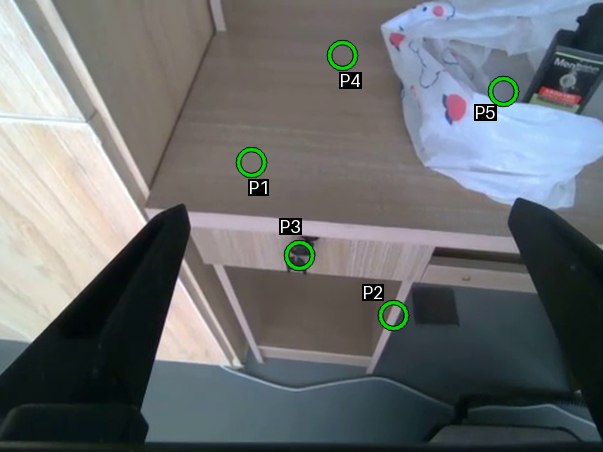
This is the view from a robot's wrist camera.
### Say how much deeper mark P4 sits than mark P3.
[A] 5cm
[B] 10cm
B

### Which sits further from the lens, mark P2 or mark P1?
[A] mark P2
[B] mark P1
A

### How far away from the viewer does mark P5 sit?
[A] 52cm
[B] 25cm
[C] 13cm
A

